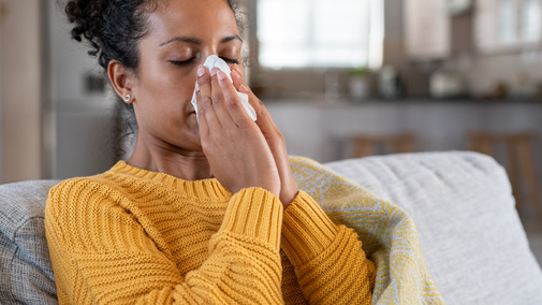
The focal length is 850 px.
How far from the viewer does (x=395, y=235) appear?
4.01ft

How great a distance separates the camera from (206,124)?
1.17 m

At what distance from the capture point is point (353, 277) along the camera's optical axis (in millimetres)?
1193

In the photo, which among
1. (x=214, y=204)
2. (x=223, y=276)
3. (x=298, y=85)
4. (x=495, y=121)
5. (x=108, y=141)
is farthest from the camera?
(x=298, y=85)

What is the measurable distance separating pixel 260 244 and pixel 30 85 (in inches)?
255

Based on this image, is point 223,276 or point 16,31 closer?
point 223,276

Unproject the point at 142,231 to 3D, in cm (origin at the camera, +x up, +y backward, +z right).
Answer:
(-11, -114, -17)

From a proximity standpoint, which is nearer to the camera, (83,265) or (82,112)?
(83,265)

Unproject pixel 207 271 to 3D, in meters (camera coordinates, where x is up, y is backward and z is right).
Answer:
(-0.14, -1.03, -0.08)

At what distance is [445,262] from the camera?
1553 millimetres

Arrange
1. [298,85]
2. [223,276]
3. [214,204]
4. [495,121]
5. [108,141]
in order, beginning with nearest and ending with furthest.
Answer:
1. [223,276]
2. [214,204]
3. [108,141]
4. [495,121]
5. [298,85]

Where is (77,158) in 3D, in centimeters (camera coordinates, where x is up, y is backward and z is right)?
(-5, -741, -168)

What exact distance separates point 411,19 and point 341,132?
302cm

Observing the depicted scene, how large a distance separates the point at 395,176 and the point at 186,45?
60 centimetres

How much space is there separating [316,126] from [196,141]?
5244 mm

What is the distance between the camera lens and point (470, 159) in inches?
72.5

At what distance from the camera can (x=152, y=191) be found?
4.07 ft

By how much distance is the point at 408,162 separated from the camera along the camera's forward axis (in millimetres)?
1762

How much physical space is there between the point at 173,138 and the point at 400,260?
1.26ft

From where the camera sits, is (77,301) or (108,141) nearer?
(77,301)

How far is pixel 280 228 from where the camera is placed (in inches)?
43.6

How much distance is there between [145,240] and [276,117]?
17.5 feet

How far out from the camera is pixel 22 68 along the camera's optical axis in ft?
23.4
